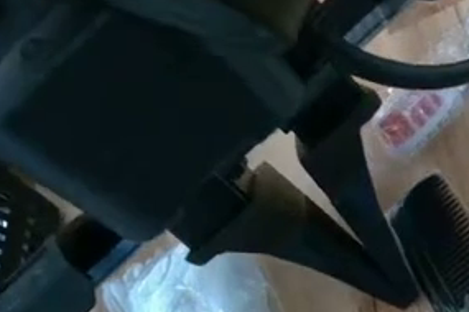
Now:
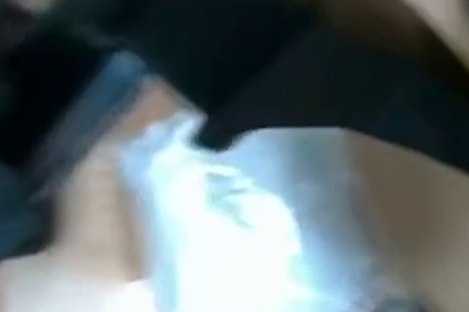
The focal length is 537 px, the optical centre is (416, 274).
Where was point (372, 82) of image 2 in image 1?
[270, 226]
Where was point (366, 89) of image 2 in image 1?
[267, 229]
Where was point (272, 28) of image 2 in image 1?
[222, 202]
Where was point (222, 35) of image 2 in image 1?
[200, 205]
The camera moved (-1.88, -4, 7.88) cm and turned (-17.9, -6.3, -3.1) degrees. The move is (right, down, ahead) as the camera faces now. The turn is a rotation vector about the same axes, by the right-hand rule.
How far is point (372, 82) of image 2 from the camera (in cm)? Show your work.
Match in image 1: (270, 226)
Lens distortion: small
Without the rotation = (270, 226) rotated by (17.9, 6.3, 3.1) degrees = (331, 42)
Parallax in x = 331 - 372 = -41 px
Pixels from centre = 331 - 416 = -85 px
Depth = (focal length * move right - pixels from centre * move ahead) / parallax = (537 * (-1.88) - (-85) * 7.88) / (-41) = (-1009.56 - (-669.8)) / (-41) = -339.76 / (-41) = 8.3 cm
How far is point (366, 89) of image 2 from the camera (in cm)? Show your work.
Match in image 1: (267, 229)
Lens distortion: small
Without the rotation = (267, 229) rotated by (17.9, 6.3, 3.1) degrees = (328, 46)
Parallax in y = 46 - 89 = -43 px
Pixels from centre = 46 - 274 = -228 px
Depth = (focal length * move down - pixels from centre * move ahead) / parallax = (537 * (-4) - (-228) * 7.88) / (-43) = (-2148 - (-1796.64)) / (-43) = -351.36 / (-43) = 8.2 cm
